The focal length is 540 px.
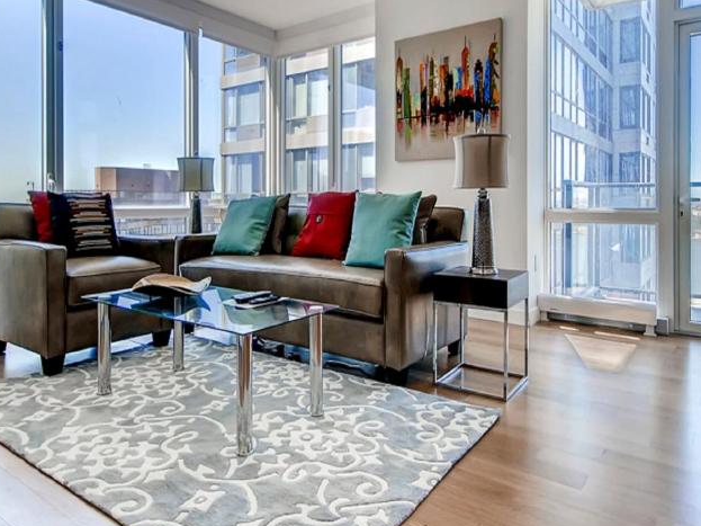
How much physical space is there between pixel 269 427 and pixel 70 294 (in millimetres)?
1318

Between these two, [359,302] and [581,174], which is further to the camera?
[581,174]

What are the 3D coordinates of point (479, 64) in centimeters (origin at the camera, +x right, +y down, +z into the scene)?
(98, -151, 392)

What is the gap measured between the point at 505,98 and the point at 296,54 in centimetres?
269

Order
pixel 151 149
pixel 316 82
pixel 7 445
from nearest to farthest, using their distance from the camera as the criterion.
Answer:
1. pixel 7 445
2. pixel 151 149
3. pixel 316 82

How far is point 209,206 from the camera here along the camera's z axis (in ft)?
17.9

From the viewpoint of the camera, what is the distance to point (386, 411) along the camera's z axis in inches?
91.6

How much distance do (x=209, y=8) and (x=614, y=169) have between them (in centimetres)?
388

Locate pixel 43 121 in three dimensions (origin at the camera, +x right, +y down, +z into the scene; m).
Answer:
(-2.27, -1.06, 3.87)

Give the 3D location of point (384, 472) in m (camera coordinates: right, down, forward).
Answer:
(0.11, 0.67, 1.85)

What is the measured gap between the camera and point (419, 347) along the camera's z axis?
2.71m

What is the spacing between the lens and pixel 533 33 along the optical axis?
3.81m

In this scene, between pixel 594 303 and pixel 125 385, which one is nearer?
pixel 125 385

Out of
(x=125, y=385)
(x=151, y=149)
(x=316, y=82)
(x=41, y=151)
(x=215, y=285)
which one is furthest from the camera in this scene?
(x=316, y=82)

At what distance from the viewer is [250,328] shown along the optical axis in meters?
1.92

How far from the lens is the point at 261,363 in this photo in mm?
3012

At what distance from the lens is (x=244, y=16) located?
17.2 ft

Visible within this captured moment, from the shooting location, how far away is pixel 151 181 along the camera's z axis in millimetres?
4625

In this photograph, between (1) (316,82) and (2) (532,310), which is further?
(1) (316,82)

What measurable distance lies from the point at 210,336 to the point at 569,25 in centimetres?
349

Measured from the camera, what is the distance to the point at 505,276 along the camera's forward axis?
2.53 m

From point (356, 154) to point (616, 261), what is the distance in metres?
2.55

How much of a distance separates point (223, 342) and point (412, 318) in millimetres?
1331
